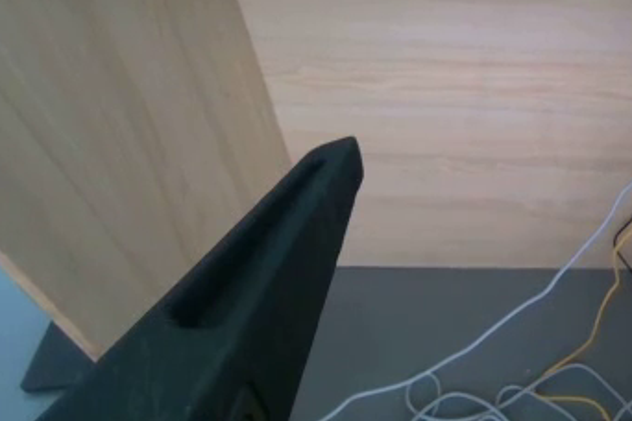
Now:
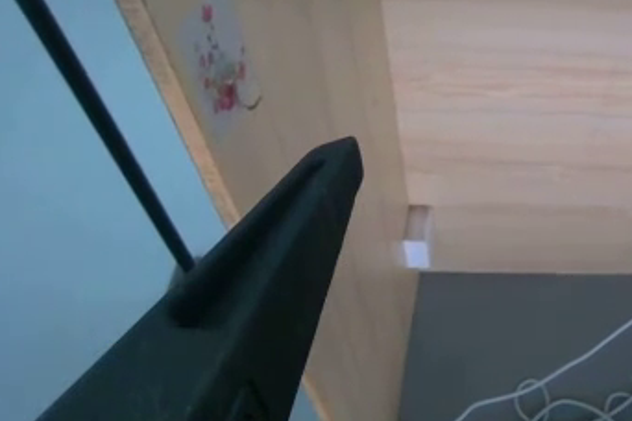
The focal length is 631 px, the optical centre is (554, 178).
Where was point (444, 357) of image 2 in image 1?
[339, 348]
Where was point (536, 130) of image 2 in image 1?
[415, 121]
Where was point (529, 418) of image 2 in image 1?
[417, 410]
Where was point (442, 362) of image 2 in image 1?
[337, 354]
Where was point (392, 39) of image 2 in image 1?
[253, 30]
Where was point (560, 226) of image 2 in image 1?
[459, 219]
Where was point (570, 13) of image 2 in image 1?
[424, 3]
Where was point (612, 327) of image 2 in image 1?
[512, 320]
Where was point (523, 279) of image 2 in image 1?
[429, 273]
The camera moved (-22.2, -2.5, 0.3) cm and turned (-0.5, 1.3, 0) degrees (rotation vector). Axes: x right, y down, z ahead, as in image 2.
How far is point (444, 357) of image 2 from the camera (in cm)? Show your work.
In image 1: (339, 348)
Lens distortion: small
Without the rotation = (339, 348) rotated by (0.5, -1.3, 0) degrees = (323, 343)
Disparity in x = 323 - 444 = -121 px
Pixels from centre = 323 - 554 = -231 px
Depth = (focal length · move right - pixels from centre · move ahead) / disparity = (631 · (-22.2) - (-231) · 0.3) / (-121) = (-14008.2 - (-69.3)) / (-121) = -13938.9 / (-121) = 115.2 cm
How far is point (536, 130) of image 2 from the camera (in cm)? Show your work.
In image 1: (415, 121)
Lens distortion: small
Without the rotation = (415, 121) rotated by (0.5, -1.3, 0) degrees = (400, 115)
Disparity in x = 400 - 536 = -136 px
Pixels from centre = 400 - 554 = -154 px
Depth = (focal length · move right - pixels from centre · move ahead) / disparity = (631 · (-22.2) - (-154) · 0.3) / (-136) = (-14008.2 - (-46.2)) / (-136) = -13962 / (-136) = 102.7 cm
